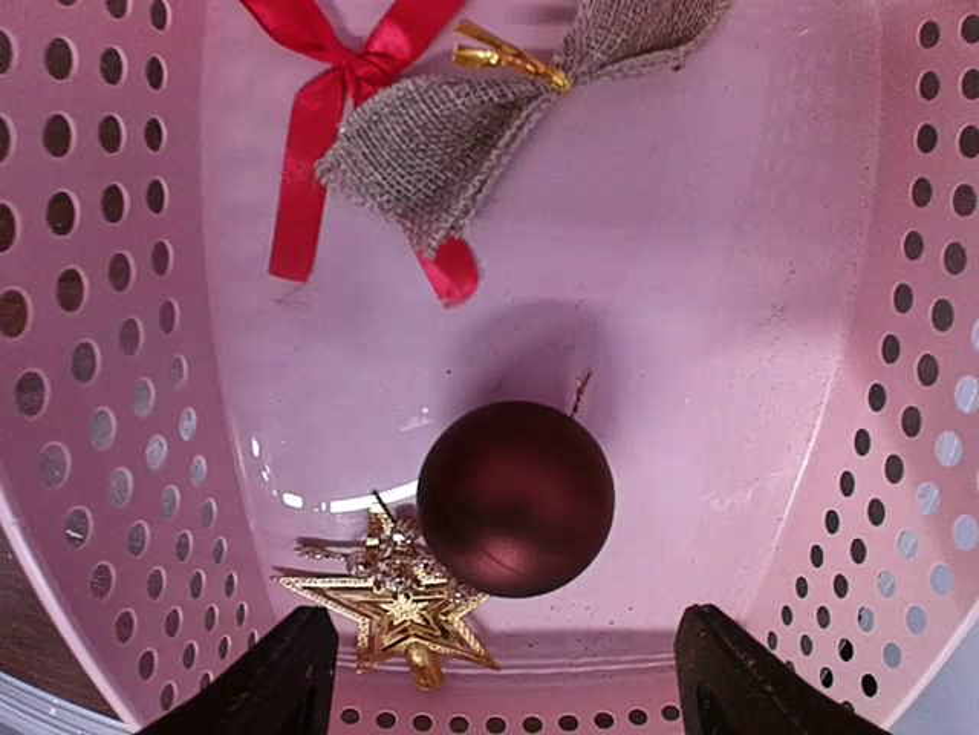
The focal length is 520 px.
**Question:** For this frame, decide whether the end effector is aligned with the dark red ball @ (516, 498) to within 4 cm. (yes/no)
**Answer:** yes

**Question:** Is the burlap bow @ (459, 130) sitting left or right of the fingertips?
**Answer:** left

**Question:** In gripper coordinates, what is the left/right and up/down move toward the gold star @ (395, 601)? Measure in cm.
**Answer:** left 3.7 cm, down 5.3 cm

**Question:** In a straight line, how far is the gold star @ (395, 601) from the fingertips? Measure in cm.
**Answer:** 8.4 cm

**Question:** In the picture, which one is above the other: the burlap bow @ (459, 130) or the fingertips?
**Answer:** the burlap bow @ (459, 130)

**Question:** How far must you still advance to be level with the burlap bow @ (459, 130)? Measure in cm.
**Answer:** 5.9 cm

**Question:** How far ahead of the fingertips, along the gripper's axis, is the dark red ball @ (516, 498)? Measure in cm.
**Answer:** 2.5 cm

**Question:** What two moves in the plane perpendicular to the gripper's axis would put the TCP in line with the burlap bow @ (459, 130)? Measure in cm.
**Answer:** left 1.0 cm, up 9.1 cm

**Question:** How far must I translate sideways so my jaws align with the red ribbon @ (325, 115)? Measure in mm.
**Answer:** left 43 mm

